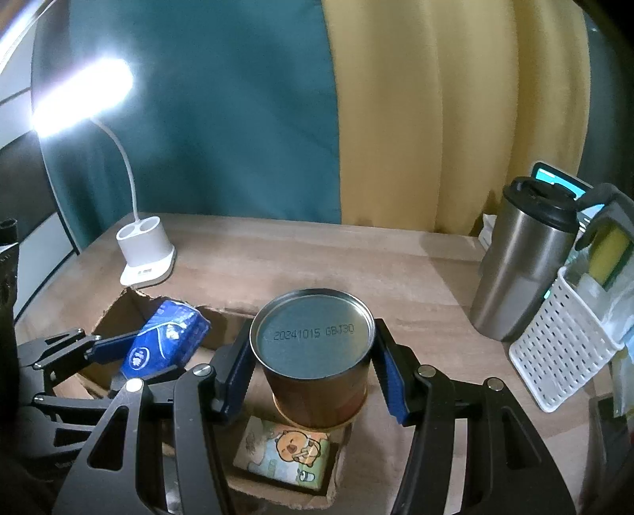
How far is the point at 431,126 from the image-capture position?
0.871ft

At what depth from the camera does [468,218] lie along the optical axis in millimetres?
371

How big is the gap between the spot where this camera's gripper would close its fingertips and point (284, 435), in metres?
0.094

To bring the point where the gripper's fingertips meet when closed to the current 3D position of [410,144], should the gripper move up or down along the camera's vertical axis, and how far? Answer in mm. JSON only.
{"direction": "up", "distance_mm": 197}

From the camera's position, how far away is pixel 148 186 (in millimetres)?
472

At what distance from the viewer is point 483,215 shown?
36.5 centimetres

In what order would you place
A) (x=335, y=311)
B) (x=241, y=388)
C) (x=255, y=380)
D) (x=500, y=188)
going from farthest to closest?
(x=500, y=188) → (x=255, y=380) → (x=335, y=311) → (x=241, y=388)

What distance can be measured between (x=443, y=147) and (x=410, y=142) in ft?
0.171

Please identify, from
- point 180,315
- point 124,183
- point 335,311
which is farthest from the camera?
point 124,183

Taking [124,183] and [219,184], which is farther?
[124,183]

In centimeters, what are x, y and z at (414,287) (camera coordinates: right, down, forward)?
(12.9, 3.7, 29.6)

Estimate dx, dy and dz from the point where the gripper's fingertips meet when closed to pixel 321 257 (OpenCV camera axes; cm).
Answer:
(0.9, -3.8, 23.3)

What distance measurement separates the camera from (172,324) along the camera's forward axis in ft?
0.470

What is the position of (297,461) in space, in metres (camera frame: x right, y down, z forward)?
(-0.012, 0.139, 0.124)

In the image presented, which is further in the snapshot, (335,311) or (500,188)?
(500,188)

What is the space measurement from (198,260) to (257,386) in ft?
0.821

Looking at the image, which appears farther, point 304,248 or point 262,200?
point 262,200

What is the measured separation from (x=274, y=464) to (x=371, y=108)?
39.4cm

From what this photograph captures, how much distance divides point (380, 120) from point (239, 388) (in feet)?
1.106

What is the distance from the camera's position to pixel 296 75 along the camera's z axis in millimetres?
271

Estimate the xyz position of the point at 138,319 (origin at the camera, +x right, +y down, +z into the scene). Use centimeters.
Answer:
(-21.4, 7.3, 23.1)

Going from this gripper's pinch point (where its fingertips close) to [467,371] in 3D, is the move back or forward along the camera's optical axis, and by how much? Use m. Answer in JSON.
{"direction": "forward", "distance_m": 0.062}

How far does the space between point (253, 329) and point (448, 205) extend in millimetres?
375

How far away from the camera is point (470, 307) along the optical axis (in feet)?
0.823

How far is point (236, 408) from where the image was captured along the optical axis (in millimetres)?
73

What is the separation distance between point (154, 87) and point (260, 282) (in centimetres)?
42.4

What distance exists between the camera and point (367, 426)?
16.8 centimetres
